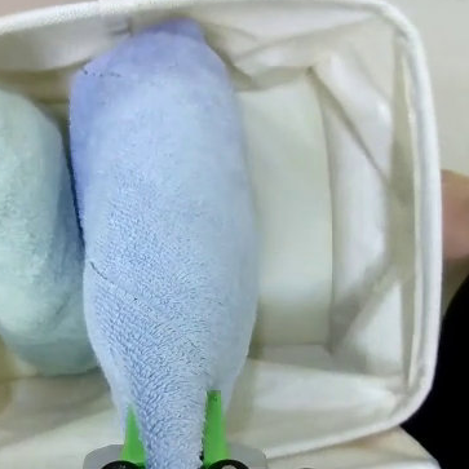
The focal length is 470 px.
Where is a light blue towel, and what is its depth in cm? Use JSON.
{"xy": [163, 189], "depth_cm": 16.2}
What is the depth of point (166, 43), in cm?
19.8
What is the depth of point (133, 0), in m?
0.167
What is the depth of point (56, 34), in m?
0.180
